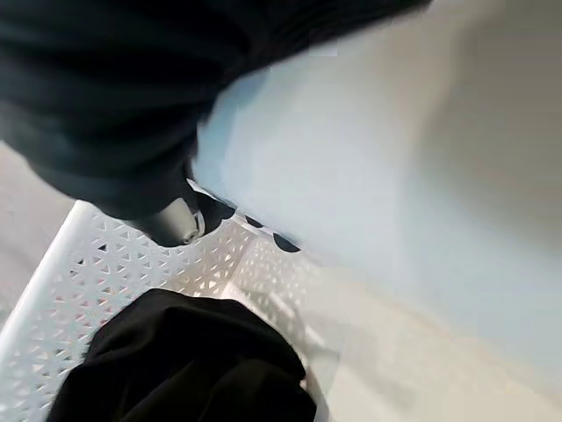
**What's the distance to the point at (150, 193) from the camera position? Answer in centimeters.**
6.8 centimeters.

**From the camera, how far is the point at (441, 203)? Answer in centimeters.**
7.7 centimeters.

**Report the depth value at the point at (226, 121). Answer in centimeters.**
7.4 centimeters.

**what is distance of the point at (385, 215) to the camera
Answer in centimeters.**
8.8 centimeters.

**distance the point at (441, 203) and the point at (439, 195)
Answer in centimeters.**
0.3 centimeters.

**What's the camera's distance to the point at (439, 195)? Answer in centimeters.**
7.6 centimeters.

**Depth to the point at (424, 156), please. Answer in centimeters.**
7.2 centimeters.

**Estimate the distance from the camera to the point at (267, 155). Answer in centimeters.**
7.7 centimeters.

